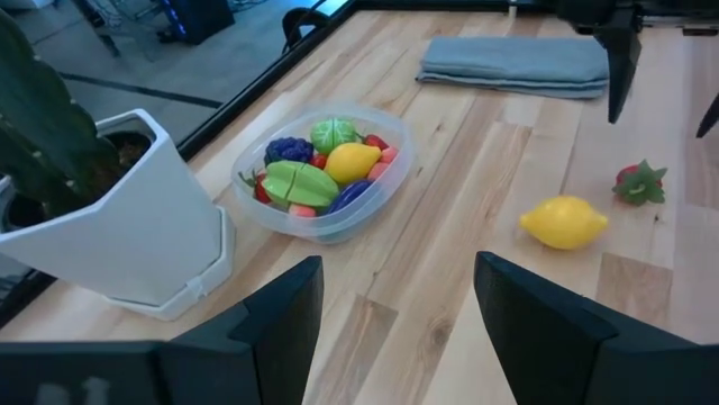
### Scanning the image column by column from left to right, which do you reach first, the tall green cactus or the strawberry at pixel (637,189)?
the tall green cactus

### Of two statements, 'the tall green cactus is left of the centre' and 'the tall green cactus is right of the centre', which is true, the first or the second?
the first

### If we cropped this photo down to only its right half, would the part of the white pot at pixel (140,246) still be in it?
no

